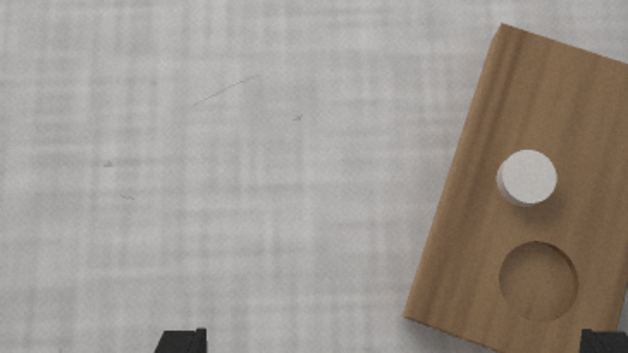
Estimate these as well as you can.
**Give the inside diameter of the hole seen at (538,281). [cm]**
2

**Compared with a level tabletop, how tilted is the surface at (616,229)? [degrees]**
0

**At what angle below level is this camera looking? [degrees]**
79

